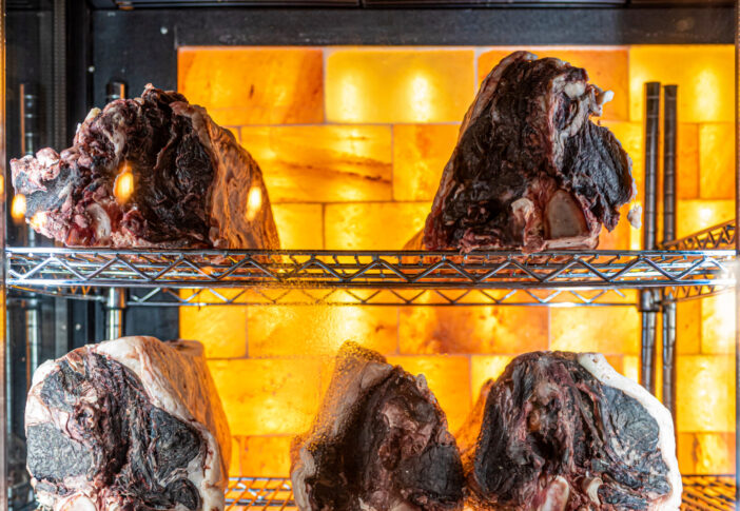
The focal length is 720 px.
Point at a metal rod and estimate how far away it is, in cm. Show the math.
Position in the image: (670, 234)
Edge pixels: (670, 85), (674, 420)
Apparent size = sqrt((674 - 670)^2 + (420 - 85)^2) = 335 px
Real size: about 48.0 cm
Depth = focal length * real size / apparent size = 720 * 48.0 / 335 = 103.2 cm
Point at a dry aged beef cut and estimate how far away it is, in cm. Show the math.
Position in the image: (158, 175)
Edge pixels: (13, 173), (266, 190)
Apparent size = sqrt((266 - 13)^2 + (190 - 173)^2) = 254 px
Real size: about 28.7 cm
Depth = focal length * real size / apparent size = 720 * 28.7 / 254 = 81.4 cm
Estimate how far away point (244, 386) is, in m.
0.996
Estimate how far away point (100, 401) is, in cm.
82.7
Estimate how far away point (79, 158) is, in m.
0.801
